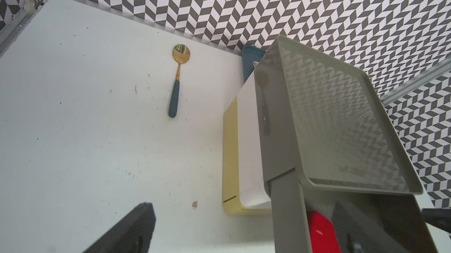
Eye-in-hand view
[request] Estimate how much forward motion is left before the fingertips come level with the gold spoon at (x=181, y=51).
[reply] 39.5 centimetres.
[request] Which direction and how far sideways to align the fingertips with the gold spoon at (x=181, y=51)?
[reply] 12.8 centimetres to the left.
